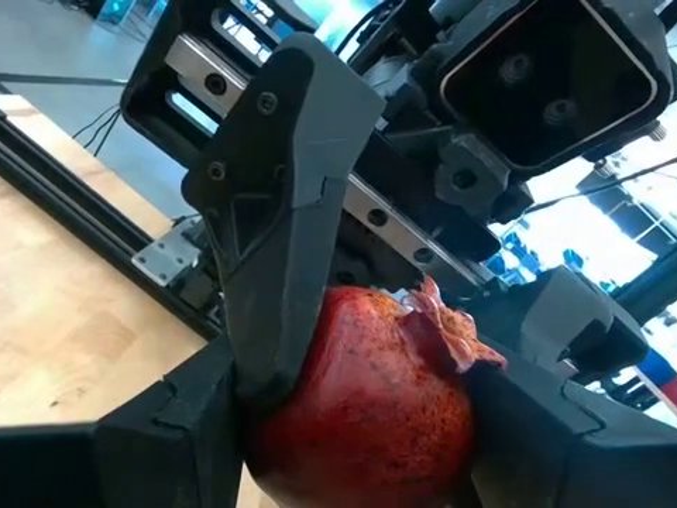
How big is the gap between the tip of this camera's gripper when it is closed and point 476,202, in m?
0.068

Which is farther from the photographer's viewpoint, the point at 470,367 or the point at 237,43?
the point at 237,43

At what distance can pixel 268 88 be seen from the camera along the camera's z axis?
0.108 meters

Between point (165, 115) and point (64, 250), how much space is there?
415mm

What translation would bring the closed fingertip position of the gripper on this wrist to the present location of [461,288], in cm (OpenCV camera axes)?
(3.9, -0.9, 4.6)

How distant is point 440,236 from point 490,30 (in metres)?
0.062

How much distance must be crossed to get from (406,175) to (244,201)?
54 millimetres

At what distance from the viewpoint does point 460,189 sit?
14.8 cm

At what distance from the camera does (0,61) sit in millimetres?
2393

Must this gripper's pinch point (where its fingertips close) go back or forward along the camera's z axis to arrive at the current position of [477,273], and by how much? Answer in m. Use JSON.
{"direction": "forward", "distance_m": 0.049}

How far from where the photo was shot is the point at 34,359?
0.358 metres

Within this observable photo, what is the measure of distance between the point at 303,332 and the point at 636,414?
5.1 centimetres

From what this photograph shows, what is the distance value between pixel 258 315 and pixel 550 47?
111 millimetres

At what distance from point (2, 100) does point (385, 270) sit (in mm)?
663

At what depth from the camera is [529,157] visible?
149 mm

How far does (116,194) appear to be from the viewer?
24.04 inches

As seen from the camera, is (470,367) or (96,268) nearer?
(470,367)

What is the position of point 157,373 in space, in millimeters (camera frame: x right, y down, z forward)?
(-182, 119, 443)

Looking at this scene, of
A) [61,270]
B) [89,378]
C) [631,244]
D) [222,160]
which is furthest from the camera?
[631,244]

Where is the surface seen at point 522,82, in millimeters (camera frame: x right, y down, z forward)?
(54, -50, 138)

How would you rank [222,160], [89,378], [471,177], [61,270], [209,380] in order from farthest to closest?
1. [61,270]
2. [89,378]
3. [471,177]
4. [222,160]
5. [209,380]

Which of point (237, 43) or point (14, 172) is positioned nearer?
point (237, 43)

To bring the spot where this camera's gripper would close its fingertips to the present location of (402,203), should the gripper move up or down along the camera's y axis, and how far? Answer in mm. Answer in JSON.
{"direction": "up", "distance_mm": 36}

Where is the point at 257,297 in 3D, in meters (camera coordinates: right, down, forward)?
(-0.016, 0.009, 0.090)

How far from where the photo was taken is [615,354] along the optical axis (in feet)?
0.517

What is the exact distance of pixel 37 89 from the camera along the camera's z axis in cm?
246.5

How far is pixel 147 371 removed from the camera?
1.427 feet
